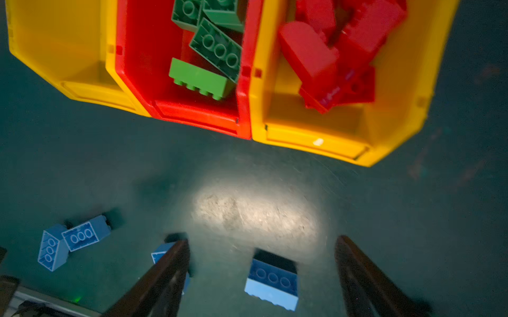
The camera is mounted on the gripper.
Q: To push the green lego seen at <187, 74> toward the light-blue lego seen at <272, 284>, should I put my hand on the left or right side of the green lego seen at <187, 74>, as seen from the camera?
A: left
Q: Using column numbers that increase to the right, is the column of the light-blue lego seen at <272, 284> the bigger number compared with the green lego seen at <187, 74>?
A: yes
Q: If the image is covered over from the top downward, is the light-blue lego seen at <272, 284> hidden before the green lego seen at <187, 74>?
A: no
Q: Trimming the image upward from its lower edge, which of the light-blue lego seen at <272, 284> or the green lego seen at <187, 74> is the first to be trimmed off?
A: the light-blue lego
